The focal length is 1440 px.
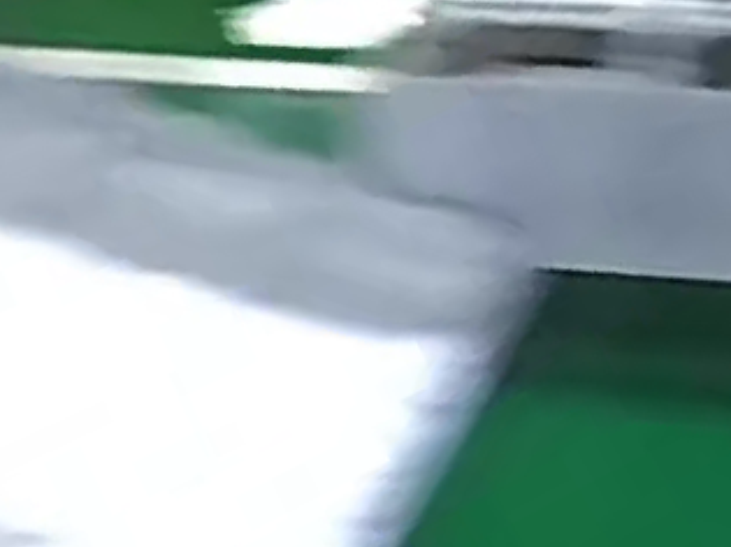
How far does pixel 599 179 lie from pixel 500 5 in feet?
0.425

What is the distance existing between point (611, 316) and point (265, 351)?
0.188 m

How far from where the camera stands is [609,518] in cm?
75.5

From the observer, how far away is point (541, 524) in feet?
2.531

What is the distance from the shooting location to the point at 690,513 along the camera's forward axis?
28.91 inches

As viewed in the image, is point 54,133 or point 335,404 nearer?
point 335,404

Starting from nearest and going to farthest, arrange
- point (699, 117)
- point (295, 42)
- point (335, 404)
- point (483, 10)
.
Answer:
point (335, 404), point (699, 117), point (483, 10), point (295, 42)

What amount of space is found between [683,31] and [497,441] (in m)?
0.241

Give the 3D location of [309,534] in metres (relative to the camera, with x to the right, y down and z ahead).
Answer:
(-0.022, 0.103, 0.574)

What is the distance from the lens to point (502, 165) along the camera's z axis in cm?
72.3

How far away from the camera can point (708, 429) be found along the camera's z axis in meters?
0.713

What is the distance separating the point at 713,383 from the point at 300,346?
0.214 meters

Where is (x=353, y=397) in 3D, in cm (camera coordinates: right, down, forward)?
(-0.5, 5.2, 61.4)

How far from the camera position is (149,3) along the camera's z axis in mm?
1135

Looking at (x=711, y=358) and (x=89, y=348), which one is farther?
(x=711, y=358)

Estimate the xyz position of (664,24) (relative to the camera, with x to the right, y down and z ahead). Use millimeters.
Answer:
(162, -134, 766)

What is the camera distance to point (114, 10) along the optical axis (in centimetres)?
113.3

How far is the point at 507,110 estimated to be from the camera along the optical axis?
710 mm

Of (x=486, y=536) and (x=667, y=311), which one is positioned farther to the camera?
(x=486, y=536)

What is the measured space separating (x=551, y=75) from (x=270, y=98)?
144 millimetres

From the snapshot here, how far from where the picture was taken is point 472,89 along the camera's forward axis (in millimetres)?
711

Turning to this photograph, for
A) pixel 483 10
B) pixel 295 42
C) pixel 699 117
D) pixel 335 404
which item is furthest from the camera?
pixel 295 42

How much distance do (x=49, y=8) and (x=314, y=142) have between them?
500 mm
